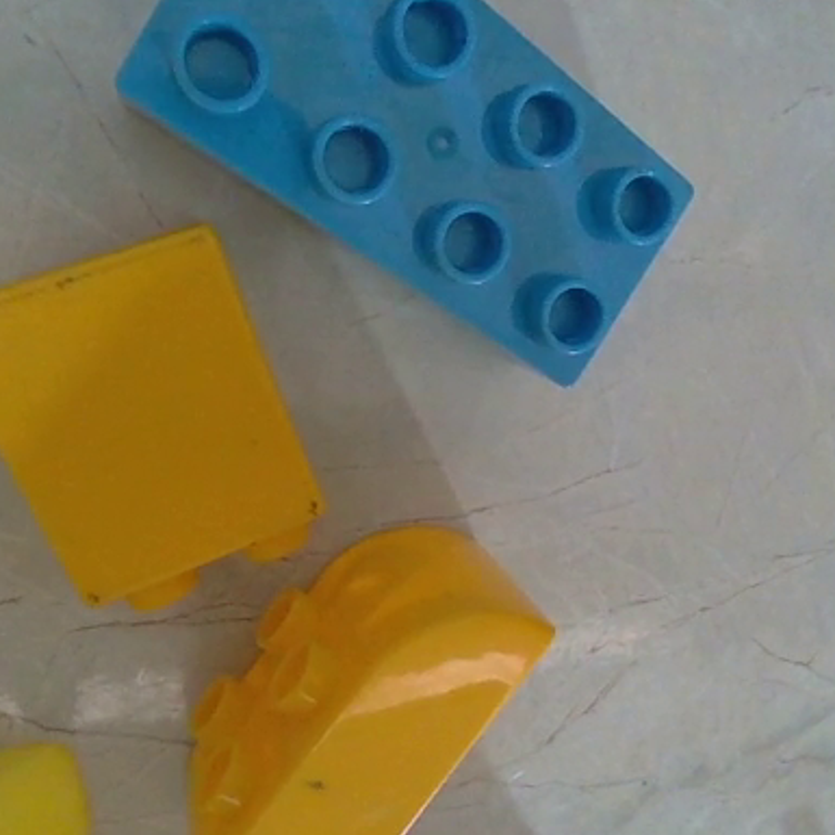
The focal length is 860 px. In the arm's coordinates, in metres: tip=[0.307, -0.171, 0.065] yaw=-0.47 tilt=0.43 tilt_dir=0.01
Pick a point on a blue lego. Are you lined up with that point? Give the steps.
Blue lego: pixel (335, 70)
Where the gripper would land: (463, 717)
Gap right in the image ≈ -0.010 m
Gap up in the image ≈ 0.075 m
Image right, in the arm's axes = (cos(yaw), sin(yaw)) = (cos(-0.47), sin(-0.47)) = (0.892, -0.453)
Image up, in the arm's axes = (-sin(yaw), cos(yaw)) = (0.453, 0.892)
Move = gap right × image right + gap up × image up = -0.010 × (0.892, -0.453) + 0.075 × (0.453, 0.892) = (0.025, 0.071) m
New position = tip + move = (0.307, -0.171) + (0.025, 0.071) = (0.332, -0.100) m
Distance to move = √(0.025² + 0.071²) = 0.075 m
Lined up (within 0.02 m)? 0.075 ≥ 0.02, so no
